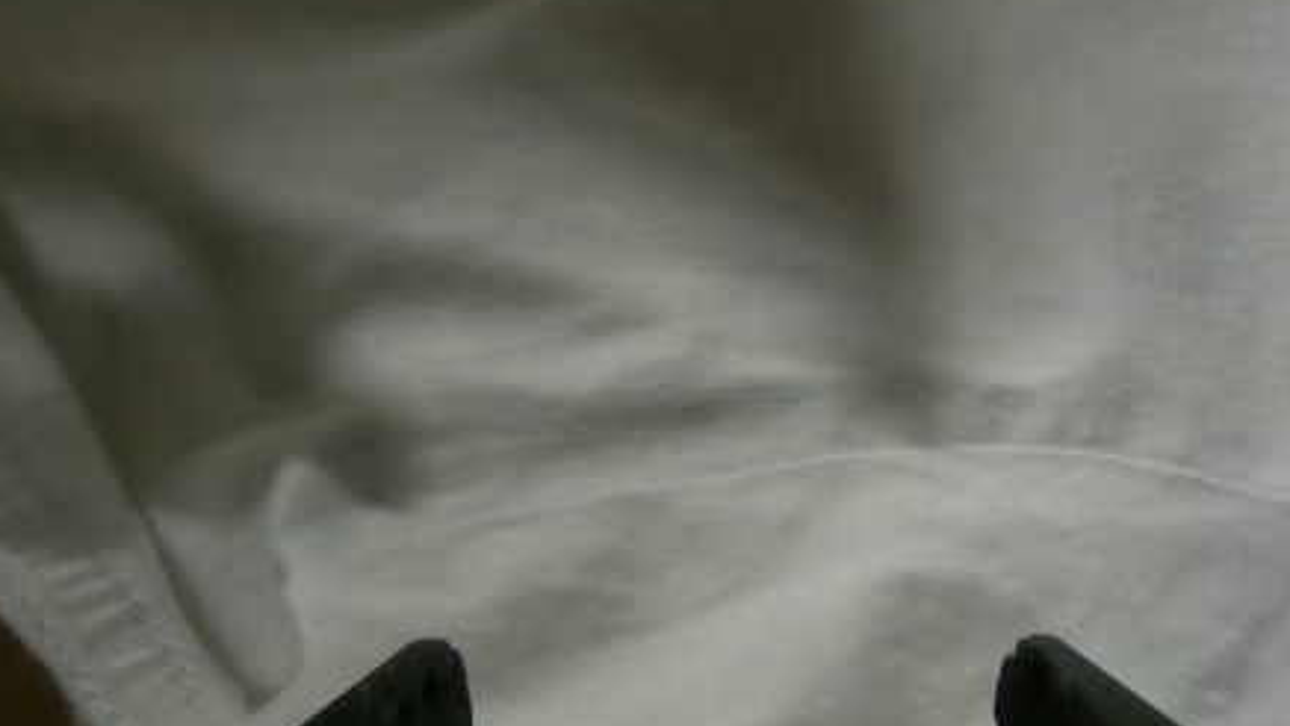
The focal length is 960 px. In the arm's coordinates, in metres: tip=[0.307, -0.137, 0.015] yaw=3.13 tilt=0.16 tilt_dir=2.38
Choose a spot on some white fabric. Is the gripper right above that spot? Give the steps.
White fabric: at (745, 261)
Going straight down, the gripper lands at: (706, 525)
Error right in the image ≈ 0.005 m
Error up in the image ≈ 0.035 m
Image right, in the arm's axes = (cos(yaw), sin(yaw)) = (cos(3.13), sin(3.13)) = (-1.000, 0.012)
Image up, in the arm's axes = (-sin(yaw), cos(yaw)) = (-0.012, -1.000)
Move = error right × image right + error up × image up = 0.005 × (-1.000, 0.012) + 0.035 × (-0.012, -1.000) = (-0.005, -0.035) m
Goal = tip + move = (0.307, -0.137) + (-0.005, -0.035) = (0.302, -0.172) m
Distance to move = √((-0.005)² + (-0.035)²) = 0.035 m
Lined up (within 0.02 m)? 0.035 ≥ 0.02, so no
